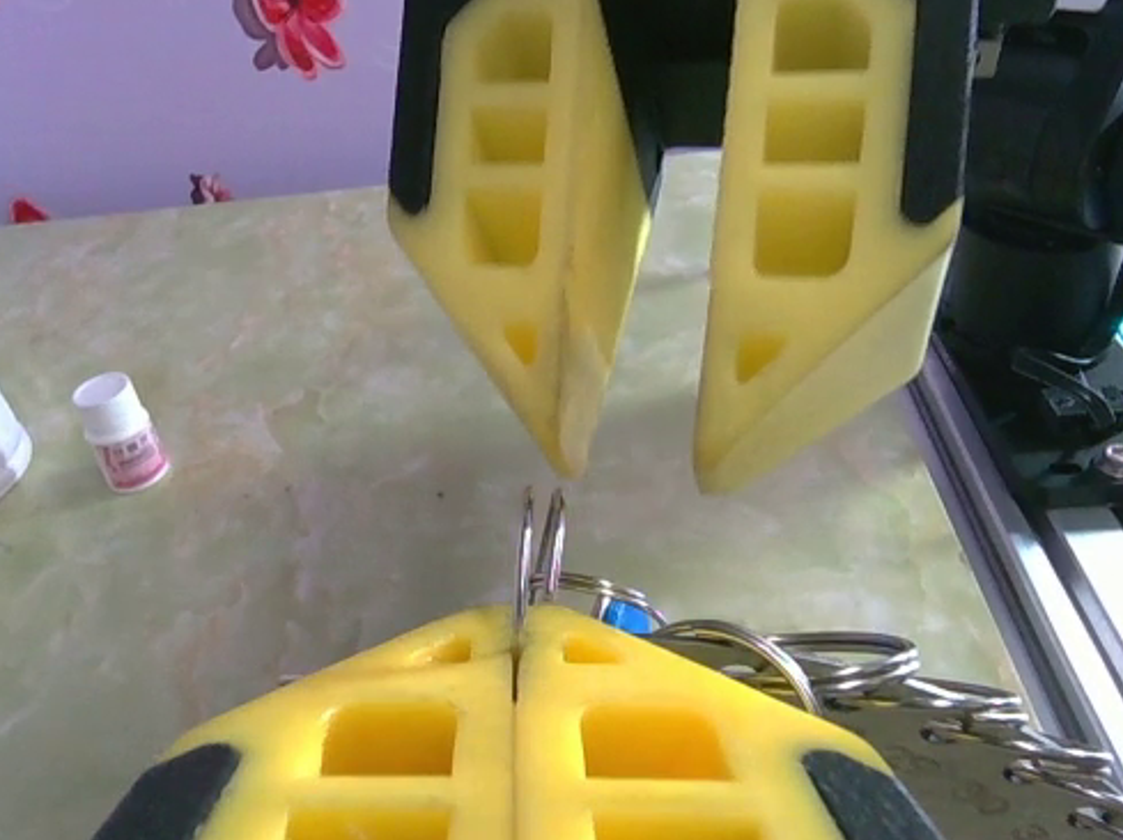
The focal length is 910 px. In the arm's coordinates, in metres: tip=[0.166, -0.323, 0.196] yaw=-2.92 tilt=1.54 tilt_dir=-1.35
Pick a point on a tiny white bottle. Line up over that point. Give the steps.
Tiny white bottle: at (120, 432)
Going straight down, the gripper lands: below the image
Gap right in the image: about -0.205 m
Gap up in the image: about 0.248 m
Image right, in the arm's axes = (cos(yaw), sin(yaw)) = (cos(-2.92), sin(-2.92)) = (-0.976, -0.220)
Image up, in the arm's axes = (-sin(yaw), cos(yaw)) = (0.220, -0.976)
Move = gap right * image right + gap up * image up = -0.205 * (-0.976, -0.220) + 0.248 * (0.220, -0.976) = (0.255, -0.197) m
Goal = tip + move = (0.166, -0.323) + (0.255, -0.197) = (0.421, -0.520) m
Distance to move = sqrt(0.255^2 + (-0.197)^2) = 0.322 m
Lined up before the move (within 0.02 m)? 0.322 >= 0.02, so no
